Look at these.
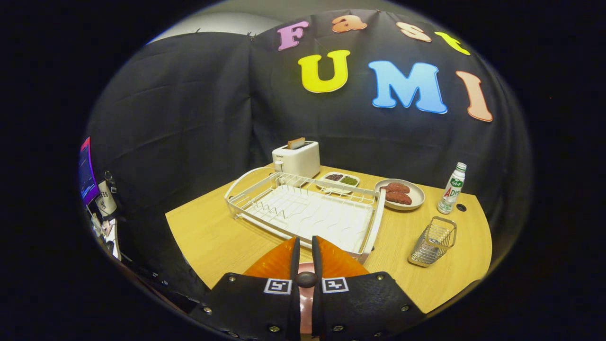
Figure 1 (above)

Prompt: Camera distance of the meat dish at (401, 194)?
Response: 18.7 inches

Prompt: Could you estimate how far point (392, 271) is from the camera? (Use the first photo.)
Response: 9.1 inches

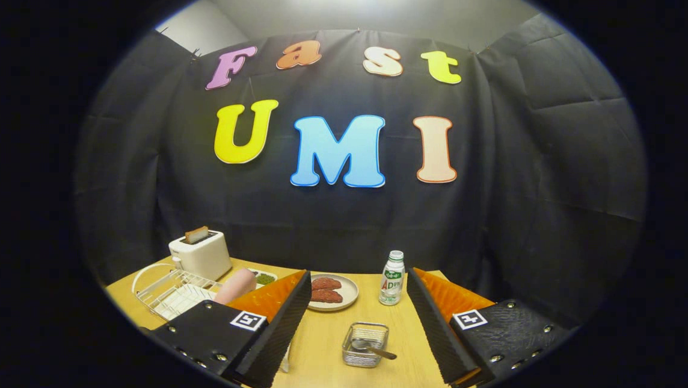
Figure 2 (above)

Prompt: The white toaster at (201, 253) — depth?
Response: 18.5 inches

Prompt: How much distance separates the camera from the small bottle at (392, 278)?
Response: 17.5 inches

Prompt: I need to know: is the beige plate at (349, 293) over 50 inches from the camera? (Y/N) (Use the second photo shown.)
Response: N

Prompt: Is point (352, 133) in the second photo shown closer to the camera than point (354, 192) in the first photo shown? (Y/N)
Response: N

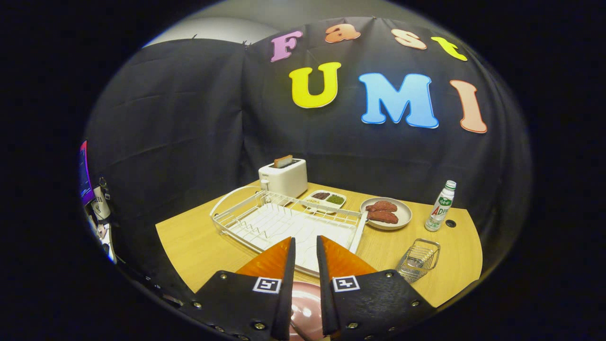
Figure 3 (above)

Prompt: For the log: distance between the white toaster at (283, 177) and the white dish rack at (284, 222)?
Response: 7.7 inches

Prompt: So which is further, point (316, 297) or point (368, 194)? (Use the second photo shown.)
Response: point (368, 194)

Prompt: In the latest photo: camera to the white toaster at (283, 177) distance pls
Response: 23.0 inches

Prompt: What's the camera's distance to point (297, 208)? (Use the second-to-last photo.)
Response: 28.2 inches

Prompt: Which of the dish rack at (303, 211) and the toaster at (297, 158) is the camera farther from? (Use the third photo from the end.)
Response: the toaster

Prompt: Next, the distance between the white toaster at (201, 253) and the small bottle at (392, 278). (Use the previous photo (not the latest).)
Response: 22.5 inches

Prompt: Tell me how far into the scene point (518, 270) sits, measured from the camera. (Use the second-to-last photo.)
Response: 17.9 inches

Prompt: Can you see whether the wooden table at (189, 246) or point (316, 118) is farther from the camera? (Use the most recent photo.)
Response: point (316, 118)

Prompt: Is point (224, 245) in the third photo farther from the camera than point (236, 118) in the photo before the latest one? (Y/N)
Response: N

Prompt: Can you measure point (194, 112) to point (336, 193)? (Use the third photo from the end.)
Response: 34.8 inches

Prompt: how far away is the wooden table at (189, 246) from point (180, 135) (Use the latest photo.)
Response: 26.4 inches

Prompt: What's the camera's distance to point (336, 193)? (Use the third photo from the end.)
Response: 21.3 inches

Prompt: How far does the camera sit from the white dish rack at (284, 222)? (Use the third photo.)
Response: 19.0 inches

